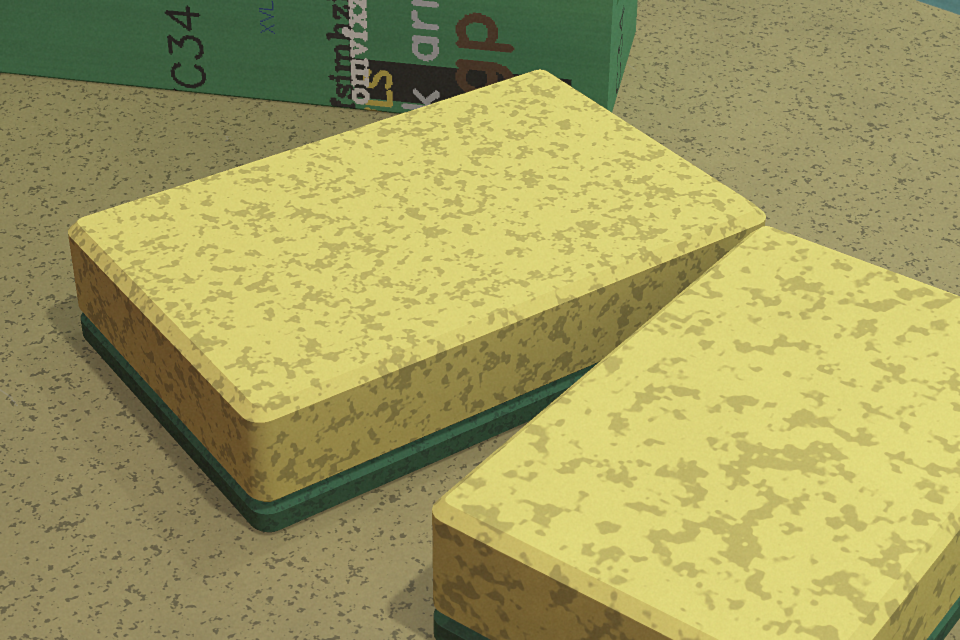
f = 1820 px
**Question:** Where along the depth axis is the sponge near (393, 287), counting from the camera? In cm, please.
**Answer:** 32.6 cm

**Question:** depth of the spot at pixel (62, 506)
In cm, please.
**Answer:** 31.7 cm

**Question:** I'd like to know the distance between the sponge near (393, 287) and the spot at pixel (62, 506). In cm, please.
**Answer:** 7.0 cm

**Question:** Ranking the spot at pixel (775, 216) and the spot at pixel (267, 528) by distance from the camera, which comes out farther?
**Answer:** The spot at pixel (775, 216)

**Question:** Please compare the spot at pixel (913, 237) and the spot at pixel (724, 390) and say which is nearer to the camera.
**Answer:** The spot at pixel (724, 390)

